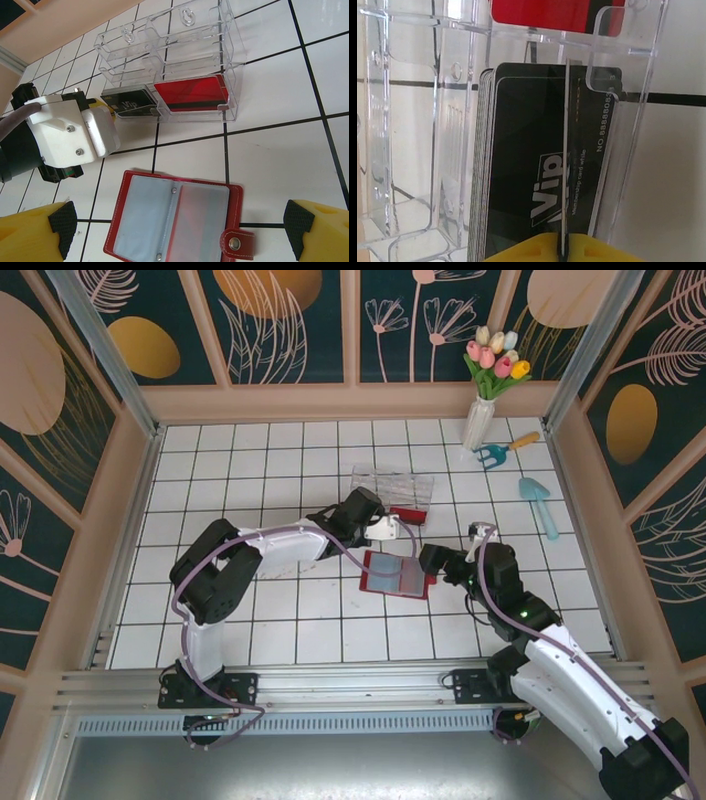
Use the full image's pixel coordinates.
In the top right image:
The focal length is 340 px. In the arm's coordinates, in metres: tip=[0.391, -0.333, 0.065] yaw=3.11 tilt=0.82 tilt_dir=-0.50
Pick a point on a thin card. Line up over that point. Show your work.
Thin card: at (564, 177)
Where the gripper would land: (659, 202)
Gap right in the picture ≈ -0.022 m
Gap up in the picture ≈ 0.012 m
Picture right, in the arm's axes = (cos(yaw), sin(yaw)) = (cos(3.11), sin(3.11)) = (-1.000, 0.032)
Picture up, in the arm's axes = (-sin(yaw), cos(yaw)) = (-0.032, -1.000)
Move = gap right × picture right + gap up × picture up = -0.022 × (-1.000, 0.032) + 0.012 × (-0.032, -1.000) = (0.022, -0.013) m
Goal = tip + move = (0.391, -0.333) + (0.022, -0.013) = (0.413, -0.346) m
Distance to move = √(0.022² + (-0.013)²) = 0.026 m
Already lined up (within 0.02 m)? 0.026 ≥ 0.02, so no
